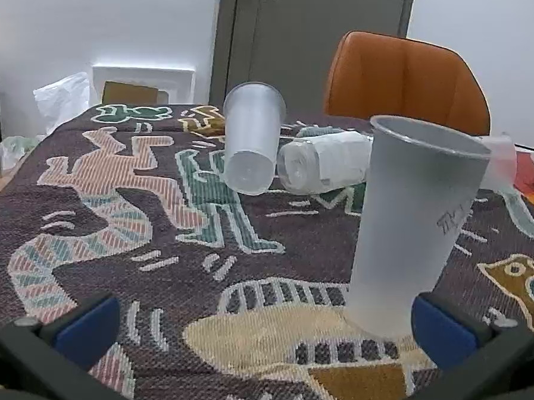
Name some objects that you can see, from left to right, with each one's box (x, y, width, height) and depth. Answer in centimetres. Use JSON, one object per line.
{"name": "white plastic bag", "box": [33, 73, 58, 61], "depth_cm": 157.1}
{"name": "cardboard box", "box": [101, 81, 67, 25], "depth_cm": 175.2}
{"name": "frosted plastic cup", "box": [223, 82, 63, 114], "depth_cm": 50.9}
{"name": "clear plastic bottle", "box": [277, 131, 96, 63], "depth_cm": 43.5}
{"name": "brown leather chair", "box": [324, 32, 166, 104], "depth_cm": 98.3}
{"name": "frosted plastic cup", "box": [345, 115, 146, 224], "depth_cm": 23.7}

